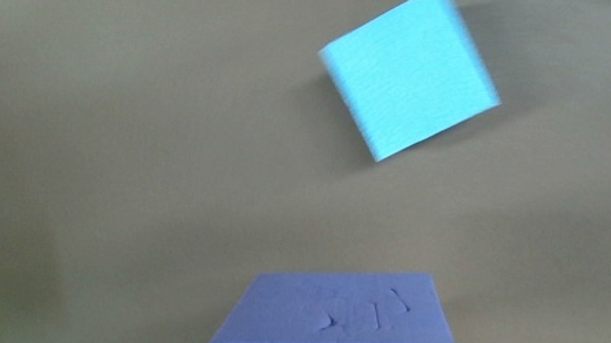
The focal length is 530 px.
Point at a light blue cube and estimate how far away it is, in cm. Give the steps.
Location: (409, 74)
Opposite edges: (348, 104), (472, 42)
Apparent span = sqrt((472 - 348)^2 + (104 - 42)^2) = 139 px
Actual span ≈ 6.3 cm
Distance from the camera = focal length * actual span / apparent span = 530 * 6.3 / 139 = 24.0 cm
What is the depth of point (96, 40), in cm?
31.8
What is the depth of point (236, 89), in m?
0.310
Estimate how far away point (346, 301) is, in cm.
15.1
